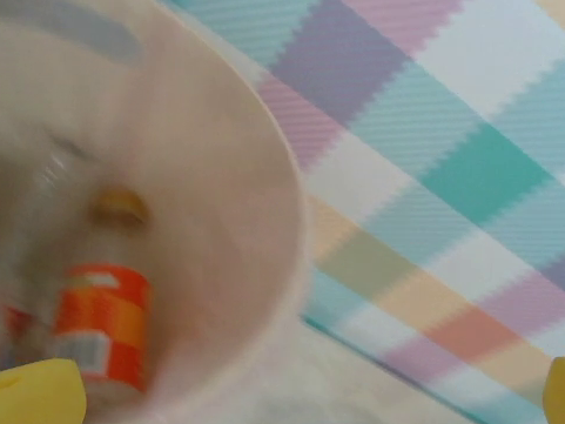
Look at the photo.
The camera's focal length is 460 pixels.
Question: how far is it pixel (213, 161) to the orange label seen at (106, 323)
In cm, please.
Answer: ~12.2 cm

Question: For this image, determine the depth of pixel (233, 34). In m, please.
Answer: ~0.391 m

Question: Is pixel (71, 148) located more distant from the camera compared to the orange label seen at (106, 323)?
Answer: yes

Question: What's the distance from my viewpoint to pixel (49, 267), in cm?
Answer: ~33.8 cm

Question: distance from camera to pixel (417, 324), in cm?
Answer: ~58.2 cm

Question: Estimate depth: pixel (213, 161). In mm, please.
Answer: ~314 mm

